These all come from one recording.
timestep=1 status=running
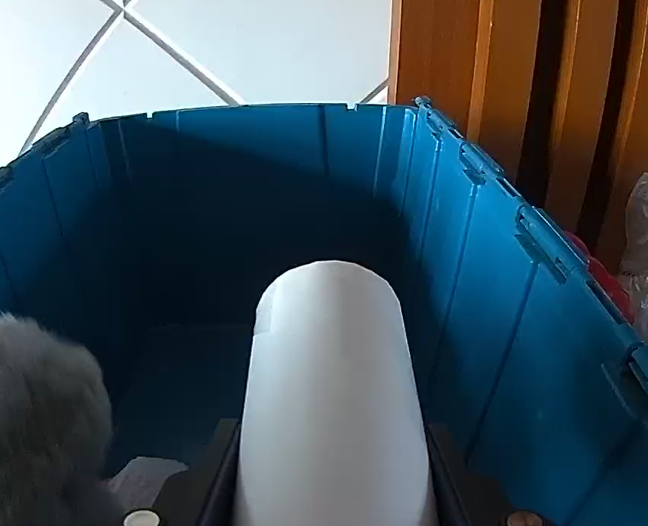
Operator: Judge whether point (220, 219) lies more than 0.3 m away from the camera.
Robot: yes
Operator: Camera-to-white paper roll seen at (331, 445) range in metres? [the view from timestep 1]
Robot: That's 0.088 m.
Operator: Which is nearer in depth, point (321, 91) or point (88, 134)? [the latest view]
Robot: I'd say point (88, 134).
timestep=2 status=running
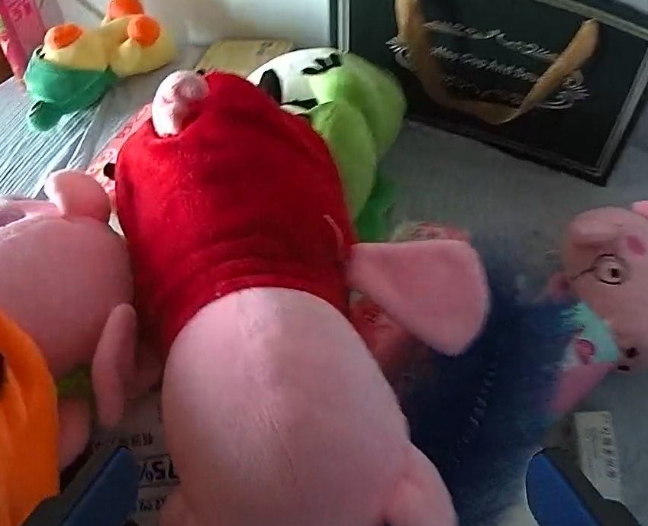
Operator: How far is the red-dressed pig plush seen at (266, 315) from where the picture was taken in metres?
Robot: It's 0.123 m away.
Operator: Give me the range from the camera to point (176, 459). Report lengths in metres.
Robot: 0.125 m or so.
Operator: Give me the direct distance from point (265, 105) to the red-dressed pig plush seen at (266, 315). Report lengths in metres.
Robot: Around 0.090 m, point to point.
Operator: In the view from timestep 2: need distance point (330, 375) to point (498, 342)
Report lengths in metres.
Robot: Around 0.098 m, point to point.
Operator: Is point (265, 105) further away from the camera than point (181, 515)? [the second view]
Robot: yes
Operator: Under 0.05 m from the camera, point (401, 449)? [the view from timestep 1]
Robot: no
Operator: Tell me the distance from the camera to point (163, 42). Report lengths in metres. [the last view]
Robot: Around 0.479 m.
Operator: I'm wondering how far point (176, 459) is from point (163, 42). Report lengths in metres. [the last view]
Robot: It comes to 0.494 m.
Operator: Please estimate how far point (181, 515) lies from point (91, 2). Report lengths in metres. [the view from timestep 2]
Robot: Around 0.696 m, point to point.
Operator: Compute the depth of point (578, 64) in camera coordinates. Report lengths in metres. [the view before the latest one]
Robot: Roughly 0.603 m from the viewpoint.
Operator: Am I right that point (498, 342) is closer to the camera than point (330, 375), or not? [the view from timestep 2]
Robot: no
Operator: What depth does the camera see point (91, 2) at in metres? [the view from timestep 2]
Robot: Looks like 0.549 m.
